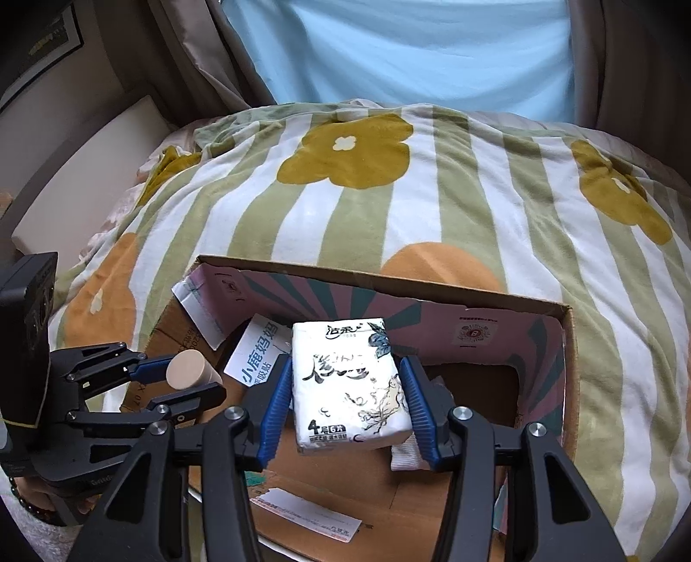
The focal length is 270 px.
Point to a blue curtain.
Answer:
(410, 52)

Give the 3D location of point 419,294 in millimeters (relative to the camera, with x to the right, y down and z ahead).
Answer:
(45, -1, 158)

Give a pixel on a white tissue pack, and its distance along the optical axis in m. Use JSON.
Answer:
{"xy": [350, 381], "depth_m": 0.105}

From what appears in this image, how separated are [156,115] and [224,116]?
0.273m

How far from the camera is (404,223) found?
1.003ft

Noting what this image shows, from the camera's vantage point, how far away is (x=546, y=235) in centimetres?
27.8

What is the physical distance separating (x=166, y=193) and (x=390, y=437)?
0.552 metres

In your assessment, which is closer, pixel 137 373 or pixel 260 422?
pixel 260 422

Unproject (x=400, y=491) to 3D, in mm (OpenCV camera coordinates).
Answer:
(44, 156, 166)

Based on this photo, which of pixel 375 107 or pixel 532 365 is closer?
pixel 532 365

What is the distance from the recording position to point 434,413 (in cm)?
7.6

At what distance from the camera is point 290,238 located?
0.324m

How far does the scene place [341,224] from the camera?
319 millimetres

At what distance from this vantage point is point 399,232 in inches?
11.71

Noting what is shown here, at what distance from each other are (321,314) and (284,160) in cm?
39.2

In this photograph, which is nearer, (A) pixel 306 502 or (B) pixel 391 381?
(B) pixel 391 381

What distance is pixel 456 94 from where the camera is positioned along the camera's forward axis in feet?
2.008

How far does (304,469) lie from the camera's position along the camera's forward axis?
0.194 metres

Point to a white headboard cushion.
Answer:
[87, 172]

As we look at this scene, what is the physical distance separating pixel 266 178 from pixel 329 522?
499mm
